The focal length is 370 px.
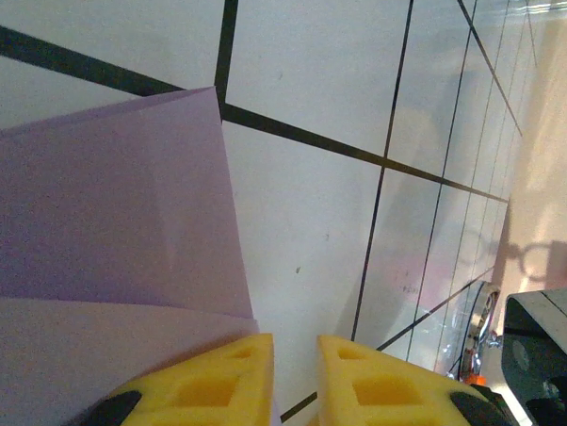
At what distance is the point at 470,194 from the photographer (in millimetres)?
330

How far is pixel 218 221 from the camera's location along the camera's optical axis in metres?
0.093

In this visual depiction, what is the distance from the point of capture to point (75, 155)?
6.4 cm

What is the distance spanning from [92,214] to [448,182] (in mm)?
248

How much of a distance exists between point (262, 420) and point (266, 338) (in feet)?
0.079

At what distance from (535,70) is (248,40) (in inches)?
24.12

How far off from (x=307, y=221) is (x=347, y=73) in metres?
0.053

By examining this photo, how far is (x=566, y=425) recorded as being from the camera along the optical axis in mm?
119

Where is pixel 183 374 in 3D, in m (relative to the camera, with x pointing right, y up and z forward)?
(-0.019, -0.031, 0.070)

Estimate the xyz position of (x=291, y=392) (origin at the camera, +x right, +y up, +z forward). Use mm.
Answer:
(3, -67, 137)

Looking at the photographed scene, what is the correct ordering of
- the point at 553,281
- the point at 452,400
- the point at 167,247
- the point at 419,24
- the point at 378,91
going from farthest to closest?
the point at 553,281 > the point at 419,24 > the point at 378,91 > the point at 167,247 > the point at 452,400

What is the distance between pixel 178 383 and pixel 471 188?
12.81 inches

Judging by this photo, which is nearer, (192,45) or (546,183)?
(192,45)

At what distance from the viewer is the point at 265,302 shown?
11.4cm

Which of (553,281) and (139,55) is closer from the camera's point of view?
(139,55)

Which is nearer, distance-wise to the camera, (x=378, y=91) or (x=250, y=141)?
(x=250, y=141)

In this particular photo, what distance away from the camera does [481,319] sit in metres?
0.466

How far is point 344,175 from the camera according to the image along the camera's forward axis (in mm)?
140

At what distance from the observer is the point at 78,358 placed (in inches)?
2.54

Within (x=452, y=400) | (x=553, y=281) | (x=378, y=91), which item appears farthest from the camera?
(x=553, y=281)

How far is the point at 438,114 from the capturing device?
0.215 meters

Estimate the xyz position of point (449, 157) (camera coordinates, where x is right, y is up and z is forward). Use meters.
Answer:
(0.114, 0.038, 0.253)
